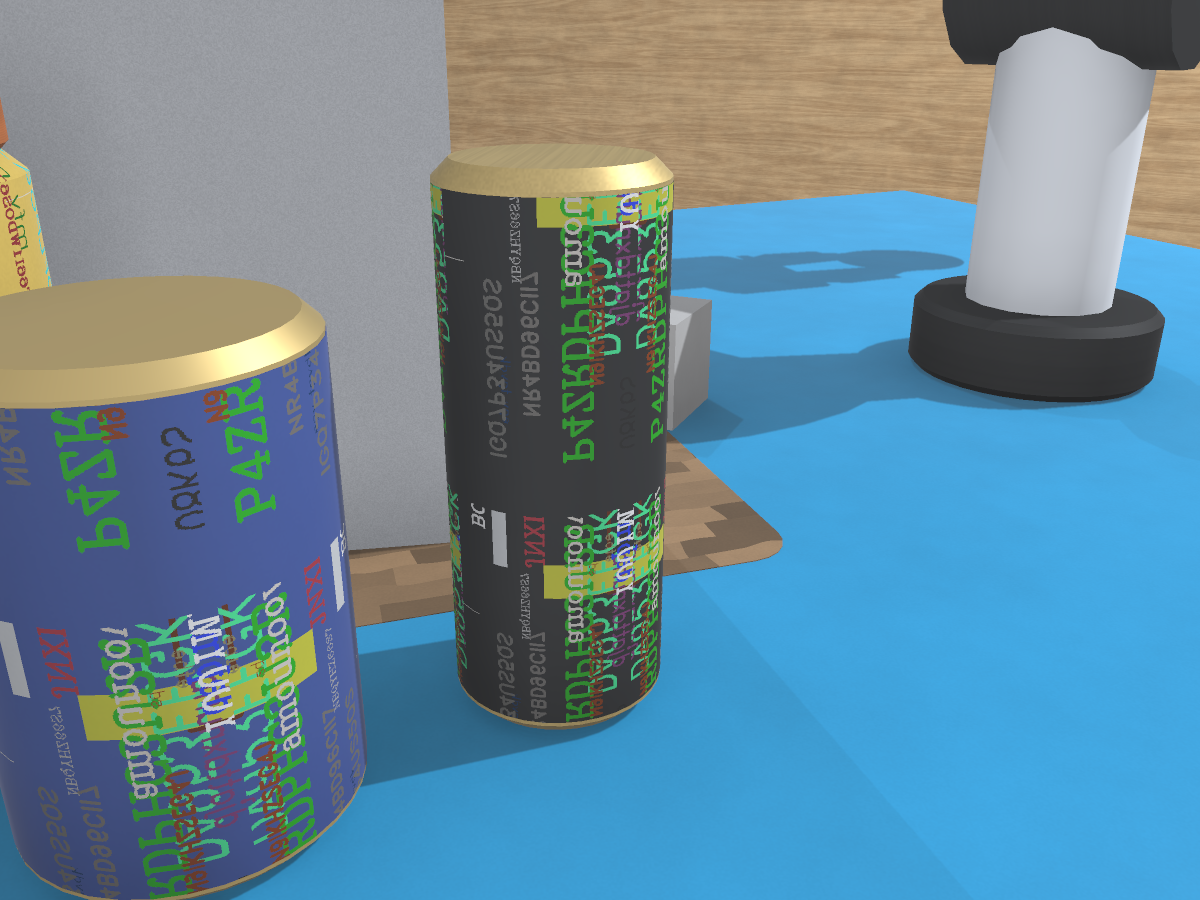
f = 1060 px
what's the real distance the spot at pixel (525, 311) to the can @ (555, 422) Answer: 1.0 in
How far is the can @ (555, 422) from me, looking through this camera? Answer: 8.9 in
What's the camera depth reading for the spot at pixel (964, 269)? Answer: 29.0 in
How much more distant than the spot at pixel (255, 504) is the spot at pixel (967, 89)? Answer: 106.2 in
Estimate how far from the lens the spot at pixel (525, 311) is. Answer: 8.5 in
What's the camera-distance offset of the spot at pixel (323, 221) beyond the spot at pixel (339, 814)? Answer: 3.2 in
